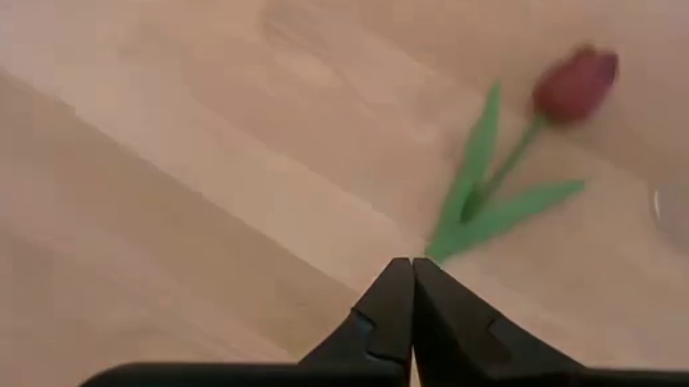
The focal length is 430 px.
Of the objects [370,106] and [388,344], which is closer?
[388,344]

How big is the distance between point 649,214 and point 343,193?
0.184 m

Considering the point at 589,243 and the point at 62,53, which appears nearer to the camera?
the point at 589,243

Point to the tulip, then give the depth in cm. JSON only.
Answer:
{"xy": [577, 85], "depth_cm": 24.0}

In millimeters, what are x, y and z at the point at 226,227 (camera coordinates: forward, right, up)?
(267, -71, -21)

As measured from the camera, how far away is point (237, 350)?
0.823 feet

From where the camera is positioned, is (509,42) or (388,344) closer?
(388,344)

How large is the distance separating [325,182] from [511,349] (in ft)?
0.694

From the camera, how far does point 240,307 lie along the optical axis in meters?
0.256

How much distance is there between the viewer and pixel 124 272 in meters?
0.268

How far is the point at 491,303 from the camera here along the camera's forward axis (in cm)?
24.2

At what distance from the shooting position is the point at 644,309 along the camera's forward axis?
0.759 ft

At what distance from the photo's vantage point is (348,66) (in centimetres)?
28.2

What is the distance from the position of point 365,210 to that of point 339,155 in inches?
1.53

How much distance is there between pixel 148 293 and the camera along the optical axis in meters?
0.264

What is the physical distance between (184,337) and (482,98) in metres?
0.232

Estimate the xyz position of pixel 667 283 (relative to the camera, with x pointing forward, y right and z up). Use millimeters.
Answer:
(233, 186, -52)

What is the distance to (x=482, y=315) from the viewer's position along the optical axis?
0.072m
